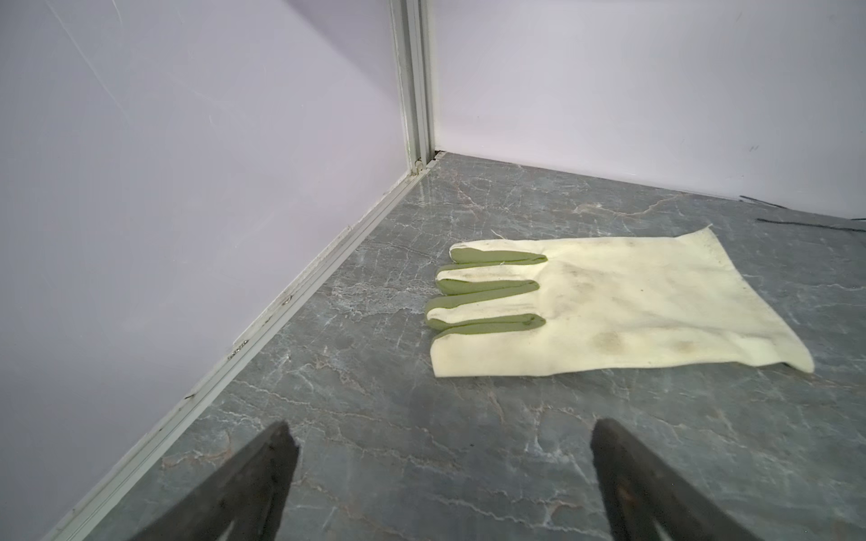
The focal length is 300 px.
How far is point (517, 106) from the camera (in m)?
0.39
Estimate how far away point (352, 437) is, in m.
0.19
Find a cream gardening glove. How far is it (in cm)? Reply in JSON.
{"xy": [609, 300], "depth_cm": 23.9}
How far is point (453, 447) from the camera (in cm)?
17.8
